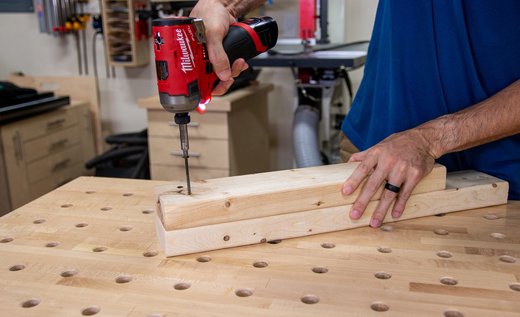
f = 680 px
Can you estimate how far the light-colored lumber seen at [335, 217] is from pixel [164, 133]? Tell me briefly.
Close to 1.18 meters.

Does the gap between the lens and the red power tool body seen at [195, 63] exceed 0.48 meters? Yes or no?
yes

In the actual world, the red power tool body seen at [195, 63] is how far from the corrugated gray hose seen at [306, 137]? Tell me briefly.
Looks like 1.03 meters.

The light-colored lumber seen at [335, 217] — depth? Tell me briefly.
Looks like 1.14 meters.

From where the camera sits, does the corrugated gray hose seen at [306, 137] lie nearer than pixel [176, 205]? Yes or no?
no

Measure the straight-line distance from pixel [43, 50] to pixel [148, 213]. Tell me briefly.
I'd say 2.07 meters.

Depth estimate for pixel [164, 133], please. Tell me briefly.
2.23 meters, roughly.

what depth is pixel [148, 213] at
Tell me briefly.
I'd estimate 1.22 meters.

